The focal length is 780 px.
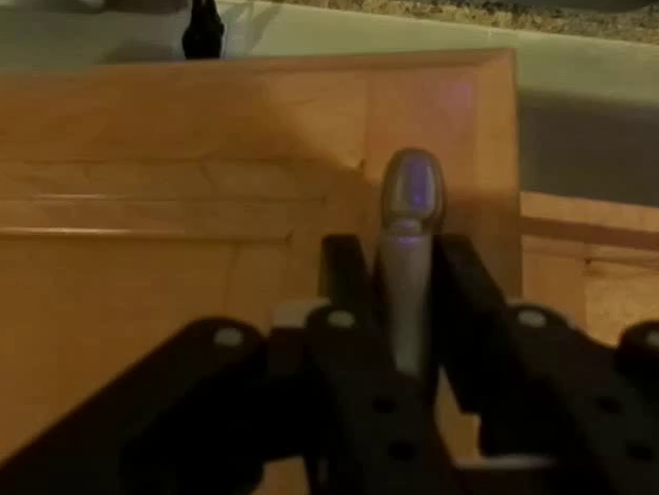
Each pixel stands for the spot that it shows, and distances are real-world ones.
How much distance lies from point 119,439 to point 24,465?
1.2cm

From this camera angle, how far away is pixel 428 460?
0.09 metres

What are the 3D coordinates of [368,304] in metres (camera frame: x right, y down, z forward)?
(0.007, 0.010, 0.137)

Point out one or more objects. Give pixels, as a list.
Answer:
- handle [412,192]

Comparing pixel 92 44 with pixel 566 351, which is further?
pixel 92 44

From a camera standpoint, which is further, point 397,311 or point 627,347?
point 397,311

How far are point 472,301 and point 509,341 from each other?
17mm

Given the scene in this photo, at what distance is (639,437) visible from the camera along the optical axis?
3.81 inches

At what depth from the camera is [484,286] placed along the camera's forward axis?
14.7cm

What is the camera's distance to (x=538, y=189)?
705 mm

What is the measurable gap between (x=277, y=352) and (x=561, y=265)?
19.7 centimetres

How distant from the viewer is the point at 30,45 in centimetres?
71.6

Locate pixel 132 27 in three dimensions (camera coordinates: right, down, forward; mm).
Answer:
(-192, -214, 737)

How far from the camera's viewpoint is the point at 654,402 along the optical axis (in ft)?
0.39

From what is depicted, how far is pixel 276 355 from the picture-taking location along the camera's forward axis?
0.414 feet

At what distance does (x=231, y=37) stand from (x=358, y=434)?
694 millimetres

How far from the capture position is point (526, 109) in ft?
2.43

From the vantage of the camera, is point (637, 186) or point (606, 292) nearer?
point (606, 292)
